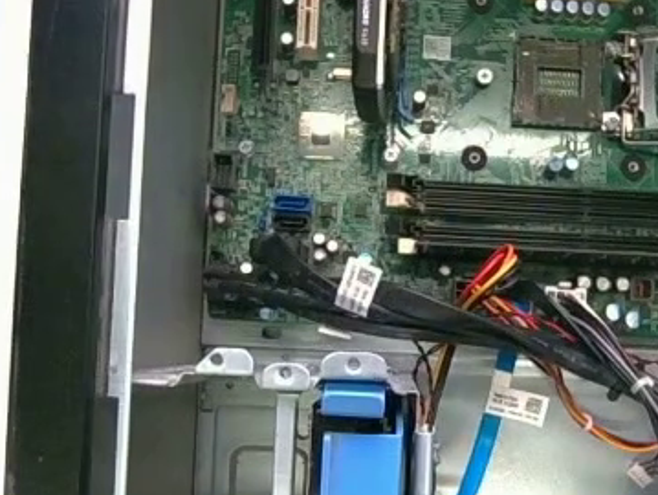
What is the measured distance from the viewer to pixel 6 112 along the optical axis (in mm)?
380

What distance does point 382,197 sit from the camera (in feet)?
1.113

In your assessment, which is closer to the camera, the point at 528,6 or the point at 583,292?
the point at 583,292

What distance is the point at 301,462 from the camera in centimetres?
19.9

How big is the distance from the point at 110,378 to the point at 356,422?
6.3cm

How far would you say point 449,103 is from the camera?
13.50 inches

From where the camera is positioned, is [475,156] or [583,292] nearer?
[583,292]

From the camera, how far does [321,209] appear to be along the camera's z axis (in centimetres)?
33.9

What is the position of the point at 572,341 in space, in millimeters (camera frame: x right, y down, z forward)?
(95, 36, 273)

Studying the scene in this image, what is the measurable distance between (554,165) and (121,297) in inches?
8.35

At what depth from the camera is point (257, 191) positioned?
345mm

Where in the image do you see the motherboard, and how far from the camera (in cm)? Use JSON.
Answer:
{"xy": [488, 81], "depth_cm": 34.0}

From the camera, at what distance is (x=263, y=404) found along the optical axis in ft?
1.138

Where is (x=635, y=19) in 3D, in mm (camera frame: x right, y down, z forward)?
(144, -108, 339)

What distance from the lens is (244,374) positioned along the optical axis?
0.194 metres

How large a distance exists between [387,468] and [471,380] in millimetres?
156

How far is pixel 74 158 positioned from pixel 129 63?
0.029 m

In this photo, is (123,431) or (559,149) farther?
(559,149)
